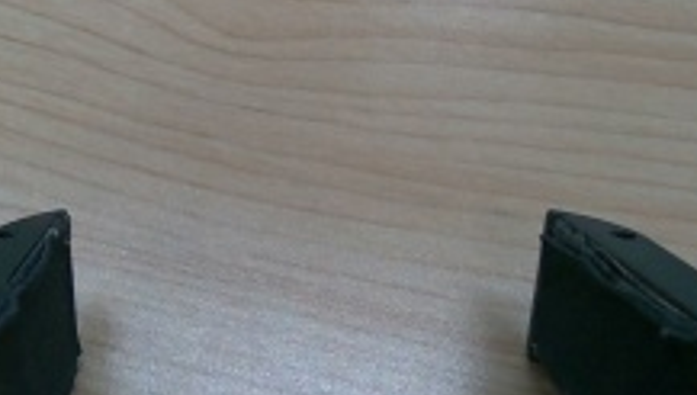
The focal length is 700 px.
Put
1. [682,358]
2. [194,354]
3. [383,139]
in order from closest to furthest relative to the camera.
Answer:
[682,358] < [194,354] < [383,139]

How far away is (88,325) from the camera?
10.5 cm

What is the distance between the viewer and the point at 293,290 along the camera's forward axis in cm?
11.3

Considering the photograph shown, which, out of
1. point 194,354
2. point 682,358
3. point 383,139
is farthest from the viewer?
point 383,139

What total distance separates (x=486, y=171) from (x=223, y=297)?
0.053m

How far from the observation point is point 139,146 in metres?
0.123

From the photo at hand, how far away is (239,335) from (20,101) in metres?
0.062

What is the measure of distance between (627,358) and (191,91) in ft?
0.288

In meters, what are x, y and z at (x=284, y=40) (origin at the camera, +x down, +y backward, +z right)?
(-0.031, -0.140, -0.013)

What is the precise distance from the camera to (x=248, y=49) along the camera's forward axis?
0.138 metres

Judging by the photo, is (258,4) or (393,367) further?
(258,4)

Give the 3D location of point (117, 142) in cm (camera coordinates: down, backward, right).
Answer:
(-1.0, -12.3, -4.2)

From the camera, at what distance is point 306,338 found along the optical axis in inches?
4.32

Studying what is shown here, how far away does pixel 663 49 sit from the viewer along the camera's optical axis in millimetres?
151

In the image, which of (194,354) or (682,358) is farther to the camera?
(194,354)

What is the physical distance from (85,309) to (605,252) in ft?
0.246

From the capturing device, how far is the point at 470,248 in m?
0.122

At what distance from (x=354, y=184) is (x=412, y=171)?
11mm

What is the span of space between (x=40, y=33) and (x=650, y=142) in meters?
0.119

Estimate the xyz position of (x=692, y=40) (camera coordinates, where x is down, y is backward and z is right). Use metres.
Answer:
(-0.032, -0.154, 0.068)

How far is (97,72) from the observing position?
130 millimetres

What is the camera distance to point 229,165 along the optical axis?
124 millimetres
